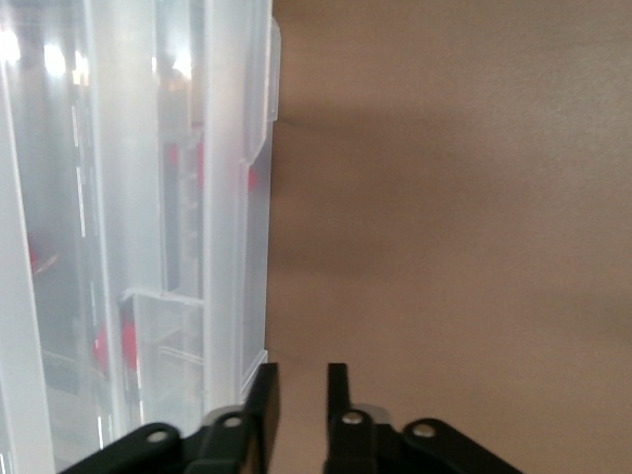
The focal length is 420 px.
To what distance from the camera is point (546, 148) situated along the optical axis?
25.7 cm

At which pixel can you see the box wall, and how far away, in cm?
(240, 244), 22.6 cm

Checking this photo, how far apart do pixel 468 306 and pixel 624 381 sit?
0.375 ft

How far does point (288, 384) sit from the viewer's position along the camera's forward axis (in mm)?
363

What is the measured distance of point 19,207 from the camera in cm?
24.0

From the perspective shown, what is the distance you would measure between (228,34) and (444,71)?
14.6 centimetres

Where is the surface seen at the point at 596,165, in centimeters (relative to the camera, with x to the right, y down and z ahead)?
(17.3, -4.4, 25.1)

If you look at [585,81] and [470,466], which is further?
[585,81]

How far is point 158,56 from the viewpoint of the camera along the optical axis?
0.747 feet

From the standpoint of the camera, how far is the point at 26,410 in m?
0.267

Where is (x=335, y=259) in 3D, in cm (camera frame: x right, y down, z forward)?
(1.5, 1.7, 32.1)

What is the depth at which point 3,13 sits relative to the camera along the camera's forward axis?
0.229 meters

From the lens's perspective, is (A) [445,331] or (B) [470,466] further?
(A) [445,331]

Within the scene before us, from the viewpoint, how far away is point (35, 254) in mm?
269

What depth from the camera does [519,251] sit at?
0.278m

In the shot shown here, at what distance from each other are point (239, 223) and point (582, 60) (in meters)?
0.221

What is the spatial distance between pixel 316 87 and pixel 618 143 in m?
0.194

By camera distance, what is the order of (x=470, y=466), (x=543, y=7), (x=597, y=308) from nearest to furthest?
(x=470, y=466), (x=543, y=7), (x=597, y=308)
